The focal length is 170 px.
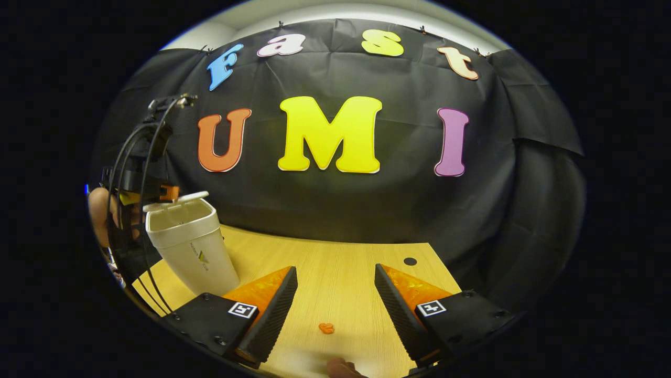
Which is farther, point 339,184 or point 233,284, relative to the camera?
point 339,184

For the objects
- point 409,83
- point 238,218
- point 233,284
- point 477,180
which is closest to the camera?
point 233,284

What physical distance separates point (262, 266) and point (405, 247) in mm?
590

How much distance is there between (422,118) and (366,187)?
0.36 metres

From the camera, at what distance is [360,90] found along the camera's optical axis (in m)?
0.49

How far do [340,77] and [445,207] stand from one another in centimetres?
71.8

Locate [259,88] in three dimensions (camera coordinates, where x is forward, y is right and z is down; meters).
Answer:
(0.513, -0.323, -0.499)

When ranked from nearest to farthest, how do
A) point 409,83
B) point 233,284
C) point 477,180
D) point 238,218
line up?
point 233,284 < point 409,83 < point 477,180 < point 238,218

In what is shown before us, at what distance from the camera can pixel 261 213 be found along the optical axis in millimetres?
669

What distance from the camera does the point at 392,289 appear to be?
97 mm

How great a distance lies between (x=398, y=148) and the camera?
0.54 meters

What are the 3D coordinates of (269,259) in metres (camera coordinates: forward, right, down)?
(0.554, -0.254, 0.279)

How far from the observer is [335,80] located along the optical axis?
0.49 meters

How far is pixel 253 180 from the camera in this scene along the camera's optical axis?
24.29 inches

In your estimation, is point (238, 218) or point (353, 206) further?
point (238, 218)

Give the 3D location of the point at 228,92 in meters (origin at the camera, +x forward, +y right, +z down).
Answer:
(0.508, -0.499, -0.533)

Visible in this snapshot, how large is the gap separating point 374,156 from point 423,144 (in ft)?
0.63

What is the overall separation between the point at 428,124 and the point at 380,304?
692 mm

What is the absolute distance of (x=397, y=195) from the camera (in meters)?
0.60

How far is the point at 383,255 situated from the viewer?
61.2cm

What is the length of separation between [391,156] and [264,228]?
2.090 feet

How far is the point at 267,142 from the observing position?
570 mm

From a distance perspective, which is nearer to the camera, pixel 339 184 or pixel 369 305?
pixel 369 305
